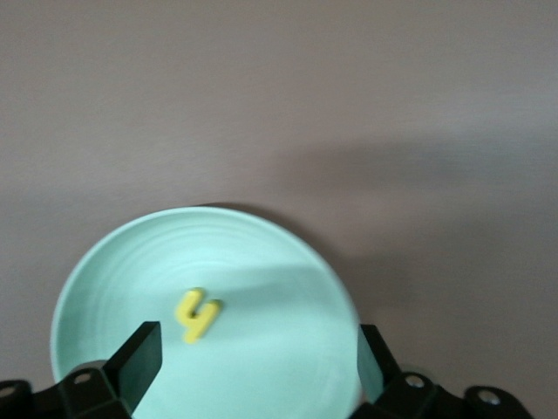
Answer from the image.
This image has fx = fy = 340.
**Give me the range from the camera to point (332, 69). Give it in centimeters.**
About 21.6 cm from the camera.

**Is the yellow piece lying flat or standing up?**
It is lying flat.

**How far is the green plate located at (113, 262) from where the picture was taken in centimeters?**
About 22.0 cm.

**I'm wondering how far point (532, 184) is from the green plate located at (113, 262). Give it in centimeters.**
About 27.9 cm.

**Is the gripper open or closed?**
The gripper is open.

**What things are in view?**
A plate, a yellow letter-shaped piece, gripper fingers

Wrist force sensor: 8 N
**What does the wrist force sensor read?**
The wrist force sensor reads 8 N.

